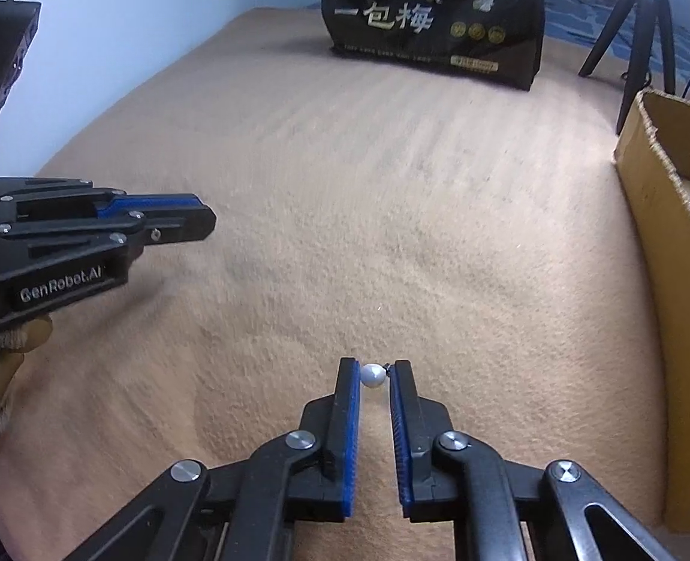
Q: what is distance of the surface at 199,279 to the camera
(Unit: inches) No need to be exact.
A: 8 inches
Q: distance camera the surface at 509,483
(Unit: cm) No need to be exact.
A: 6 centimetres
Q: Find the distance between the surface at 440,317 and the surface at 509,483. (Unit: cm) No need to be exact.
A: 11 centimetres
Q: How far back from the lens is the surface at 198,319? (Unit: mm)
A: 194 millimetres
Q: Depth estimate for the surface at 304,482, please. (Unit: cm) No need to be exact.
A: 7 centimetres
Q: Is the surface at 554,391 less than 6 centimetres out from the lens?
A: no
